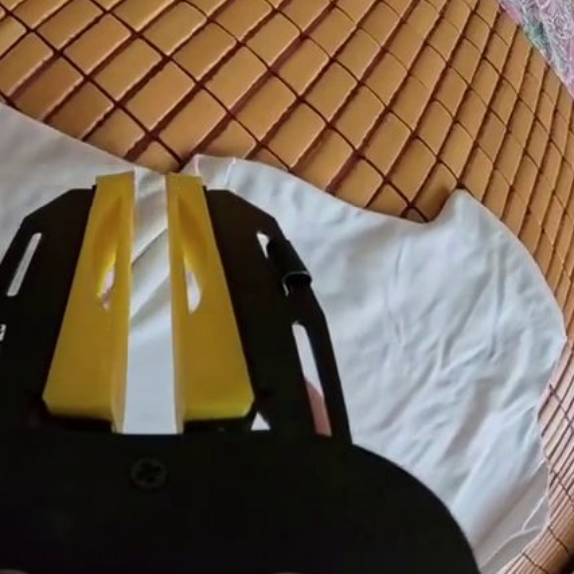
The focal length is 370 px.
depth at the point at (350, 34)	21.9 centimetres.
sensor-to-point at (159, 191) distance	17.8 centimetres.
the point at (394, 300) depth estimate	23.7 centimetres.
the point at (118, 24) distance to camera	16.0 centimetres.
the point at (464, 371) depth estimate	26.6 centimetres.
